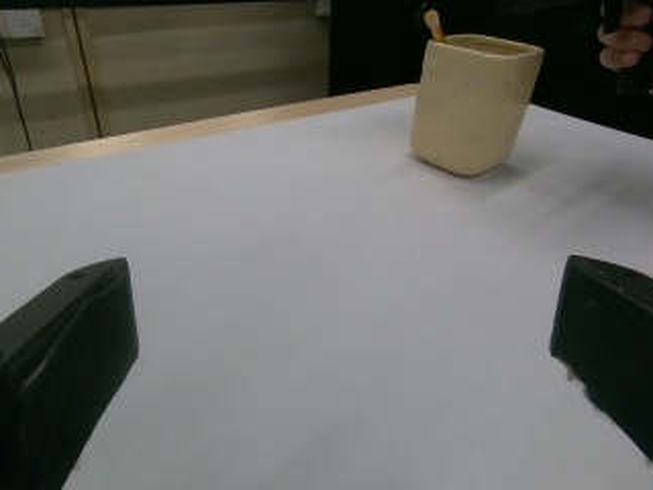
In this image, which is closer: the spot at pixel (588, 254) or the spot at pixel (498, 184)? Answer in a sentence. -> Between the spot at pixel (588, 254) and the spot at pixel (498, 184), the one more in the foreground is the spot at pixel (588, 254).
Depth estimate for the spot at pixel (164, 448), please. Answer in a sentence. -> The estimated depth of the spot at pixel (164, 448) from the camera is 184 mm.
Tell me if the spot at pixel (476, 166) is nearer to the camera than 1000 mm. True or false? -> True
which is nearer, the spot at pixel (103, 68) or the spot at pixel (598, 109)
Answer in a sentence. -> For the spot at pixel (103, 68) versus the spot at pixel (598, 109), closer to the camera is the spot at pixel (598, 109).
